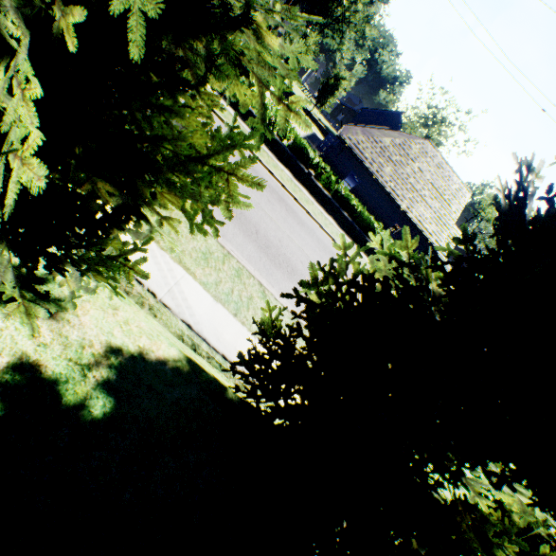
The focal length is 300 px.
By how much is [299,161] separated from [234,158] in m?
7.07

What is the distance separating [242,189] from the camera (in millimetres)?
12153

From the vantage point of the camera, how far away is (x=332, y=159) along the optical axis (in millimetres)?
21218

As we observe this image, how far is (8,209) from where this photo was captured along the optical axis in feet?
4.20

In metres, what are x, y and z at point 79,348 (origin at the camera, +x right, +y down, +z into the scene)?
(-2.34, 0.82, 3.55)

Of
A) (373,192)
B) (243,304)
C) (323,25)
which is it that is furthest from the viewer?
(323,25)

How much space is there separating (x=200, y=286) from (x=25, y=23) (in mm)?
5526

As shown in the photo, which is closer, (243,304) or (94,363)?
(94,363)

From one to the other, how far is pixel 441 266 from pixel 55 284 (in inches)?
180

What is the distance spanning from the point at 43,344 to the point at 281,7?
3901mm

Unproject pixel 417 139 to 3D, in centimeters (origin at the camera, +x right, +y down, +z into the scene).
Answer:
(1111, -1107, 2410)

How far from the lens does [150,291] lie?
588cm

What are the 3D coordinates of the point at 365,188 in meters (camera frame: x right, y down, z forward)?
(6.23, -6.47, 21.66)

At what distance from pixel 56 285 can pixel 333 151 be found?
20435 millimetres

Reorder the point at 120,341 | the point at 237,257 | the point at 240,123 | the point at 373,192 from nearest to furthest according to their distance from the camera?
1. the point at 120,341
2. the point at 237,257
3. the point at 240,123
4. the point at 373,192

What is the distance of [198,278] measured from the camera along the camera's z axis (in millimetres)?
7093

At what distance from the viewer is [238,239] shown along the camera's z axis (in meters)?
9.69

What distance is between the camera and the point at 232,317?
7.17 metres

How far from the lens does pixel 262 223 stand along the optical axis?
11.7 metres

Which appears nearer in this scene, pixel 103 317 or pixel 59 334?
pixel 59 334

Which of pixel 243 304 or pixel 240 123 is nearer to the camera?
pixel 243 304

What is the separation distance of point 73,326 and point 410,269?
4.10m

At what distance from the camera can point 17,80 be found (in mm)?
1477
